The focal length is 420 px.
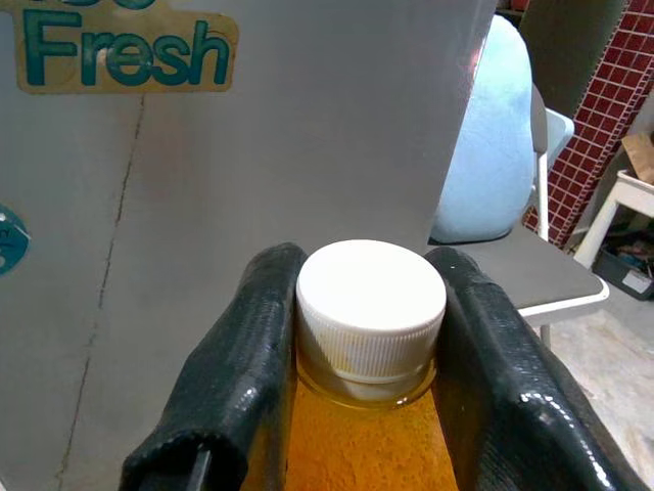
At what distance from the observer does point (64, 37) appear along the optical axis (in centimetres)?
21.2

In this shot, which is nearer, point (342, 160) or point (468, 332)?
point (468, 332)

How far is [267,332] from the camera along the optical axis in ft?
0.21

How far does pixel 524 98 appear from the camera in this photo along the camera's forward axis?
0.88 meters

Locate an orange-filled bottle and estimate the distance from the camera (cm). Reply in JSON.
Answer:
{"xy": [371, 307], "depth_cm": 7.2}

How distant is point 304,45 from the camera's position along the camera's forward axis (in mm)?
279

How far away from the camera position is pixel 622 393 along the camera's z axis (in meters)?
1.14

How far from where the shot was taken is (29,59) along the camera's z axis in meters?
0.21

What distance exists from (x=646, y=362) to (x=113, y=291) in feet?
5.02

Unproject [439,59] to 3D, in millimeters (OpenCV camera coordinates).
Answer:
(98, -155, 351)

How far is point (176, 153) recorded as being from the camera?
0.901 feet

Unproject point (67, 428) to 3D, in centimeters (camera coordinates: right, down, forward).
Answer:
(-22.9, 16.6, 36.3)

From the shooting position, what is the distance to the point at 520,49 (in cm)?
86.7

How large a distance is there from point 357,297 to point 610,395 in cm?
138.1

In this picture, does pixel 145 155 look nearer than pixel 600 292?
Yes

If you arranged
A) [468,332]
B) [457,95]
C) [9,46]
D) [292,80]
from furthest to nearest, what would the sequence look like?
[457,95] > [292,80] > [9,46] > [468,332]

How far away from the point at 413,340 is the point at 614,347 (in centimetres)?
155.7

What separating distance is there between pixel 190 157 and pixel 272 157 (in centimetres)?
6.2
